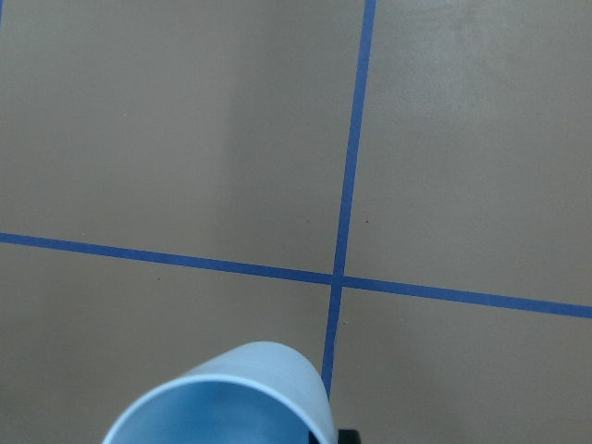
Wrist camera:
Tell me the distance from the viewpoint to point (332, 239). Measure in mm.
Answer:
398
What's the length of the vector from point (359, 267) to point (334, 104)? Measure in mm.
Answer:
154
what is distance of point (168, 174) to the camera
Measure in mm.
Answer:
426
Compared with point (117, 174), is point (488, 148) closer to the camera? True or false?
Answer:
True
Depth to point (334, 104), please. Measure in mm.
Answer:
400
